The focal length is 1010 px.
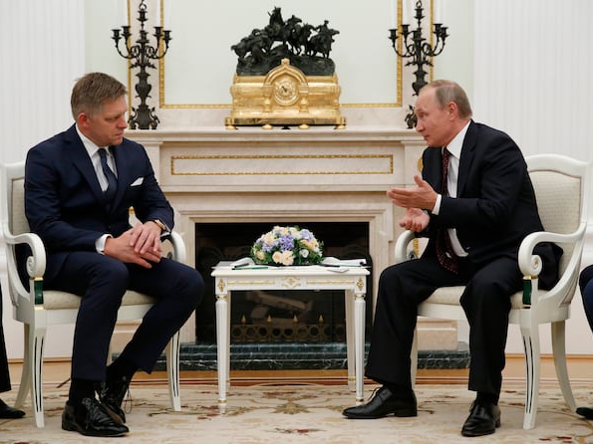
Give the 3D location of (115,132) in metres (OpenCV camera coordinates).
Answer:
(-0.72, -0.35, 3.99)

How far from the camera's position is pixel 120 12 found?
5.64 m

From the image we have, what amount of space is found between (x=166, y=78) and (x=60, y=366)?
176cm

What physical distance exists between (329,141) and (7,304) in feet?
6.69

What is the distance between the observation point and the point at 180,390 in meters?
4.71

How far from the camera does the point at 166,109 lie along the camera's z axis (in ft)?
19.3

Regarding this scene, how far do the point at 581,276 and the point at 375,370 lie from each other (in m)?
0.91

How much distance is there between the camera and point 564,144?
579 cm

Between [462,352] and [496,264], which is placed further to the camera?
[462,352]

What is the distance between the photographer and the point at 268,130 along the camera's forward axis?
559 cm

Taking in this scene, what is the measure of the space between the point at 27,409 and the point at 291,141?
2.20 meters

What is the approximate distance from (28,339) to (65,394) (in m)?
0.48

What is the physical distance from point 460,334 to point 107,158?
270cm

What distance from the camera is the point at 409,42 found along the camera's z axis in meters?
5.81

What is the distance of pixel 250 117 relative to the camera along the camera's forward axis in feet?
18.7

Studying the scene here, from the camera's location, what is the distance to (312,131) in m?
5.59

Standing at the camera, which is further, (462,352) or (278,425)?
(462,352)

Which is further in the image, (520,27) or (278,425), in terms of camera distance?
(520,27)

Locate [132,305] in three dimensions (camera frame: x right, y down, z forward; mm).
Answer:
(-645, 326, 3966)

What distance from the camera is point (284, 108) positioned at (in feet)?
18.8

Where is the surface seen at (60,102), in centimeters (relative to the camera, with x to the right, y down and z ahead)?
(-135, -69, 578)
